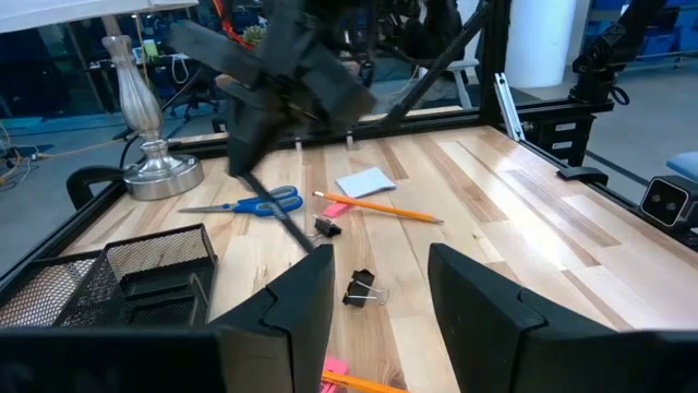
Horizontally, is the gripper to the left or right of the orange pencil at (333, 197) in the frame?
right
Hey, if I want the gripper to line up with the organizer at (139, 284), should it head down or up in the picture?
down
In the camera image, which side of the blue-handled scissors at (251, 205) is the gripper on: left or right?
right
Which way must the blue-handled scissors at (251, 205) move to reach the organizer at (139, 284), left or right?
left
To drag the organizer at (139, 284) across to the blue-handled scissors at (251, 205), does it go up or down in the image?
up
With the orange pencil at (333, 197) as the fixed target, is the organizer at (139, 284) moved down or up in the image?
up
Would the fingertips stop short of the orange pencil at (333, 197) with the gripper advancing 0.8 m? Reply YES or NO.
NO
